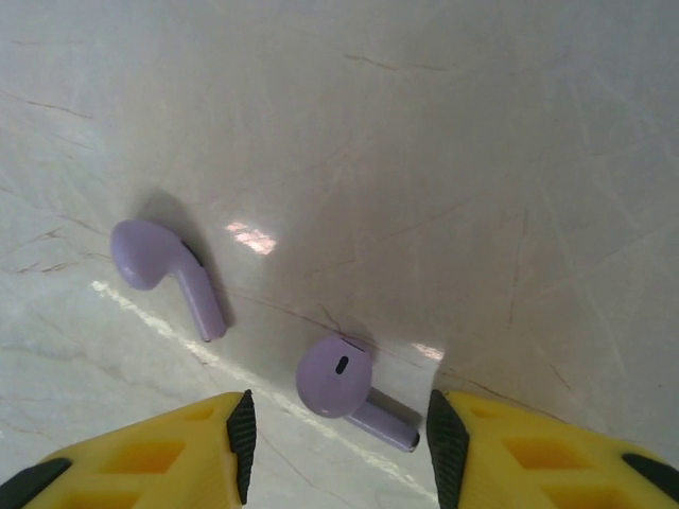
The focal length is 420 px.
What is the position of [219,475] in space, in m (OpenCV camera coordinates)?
(-0.019, 0.036, 0.069)

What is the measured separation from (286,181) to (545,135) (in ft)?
0.150

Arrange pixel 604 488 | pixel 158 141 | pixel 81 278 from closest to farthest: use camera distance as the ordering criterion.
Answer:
pixel 604 488 < pixel 158 141 < pixel 81 278

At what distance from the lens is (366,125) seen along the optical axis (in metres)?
0.073

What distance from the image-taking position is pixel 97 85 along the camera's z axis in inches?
3.31

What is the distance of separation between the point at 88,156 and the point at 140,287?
32 millimetres

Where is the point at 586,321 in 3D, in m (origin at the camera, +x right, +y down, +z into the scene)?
(0.046, 0.012, 0.075)

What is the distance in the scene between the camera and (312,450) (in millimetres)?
107

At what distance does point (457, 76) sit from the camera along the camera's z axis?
0.066 metres

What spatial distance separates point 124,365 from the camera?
0.114 meters

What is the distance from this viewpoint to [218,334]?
0.097 meters

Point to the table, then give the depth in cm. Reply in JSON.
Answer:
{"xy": [477, 159], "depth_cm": 7.0}

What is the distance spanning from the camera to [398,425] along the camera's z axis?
0.094 metres

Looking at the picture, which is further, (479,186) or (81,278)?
(81,278)

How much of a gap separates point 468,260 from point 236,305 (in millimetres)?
52

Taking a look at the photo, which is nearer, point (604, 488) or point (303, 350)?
point (604, 488)

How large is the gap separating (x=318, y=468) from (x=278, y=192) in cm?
7.4

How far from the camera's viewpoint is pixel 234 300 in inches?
3.75
